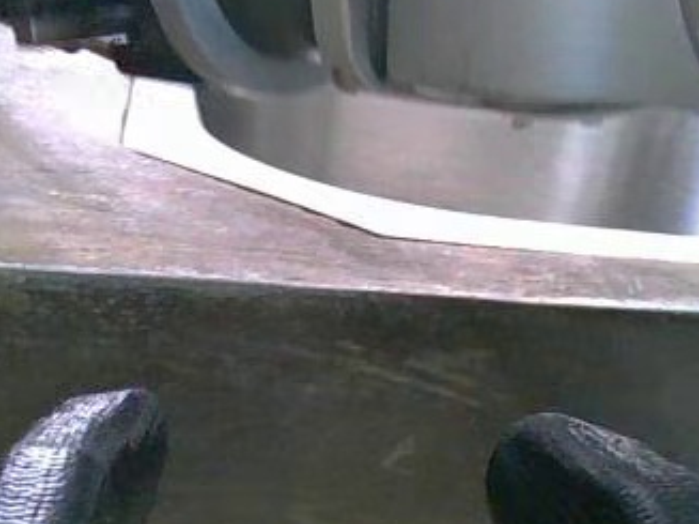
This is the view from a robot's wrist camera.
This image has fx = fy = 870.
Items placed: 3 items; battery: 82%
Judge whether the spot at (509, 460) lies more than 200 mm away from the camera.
nope

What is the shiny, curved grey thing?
A metal object, like a pot or appliance base.

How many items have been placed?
3 items have been placed.

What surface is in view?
A worn, brownish counter or tabletop.

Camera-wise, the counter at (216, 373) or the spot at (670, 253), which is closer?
the counter at (216, 373)

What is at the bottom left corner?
A dark, ridged gripper finger.

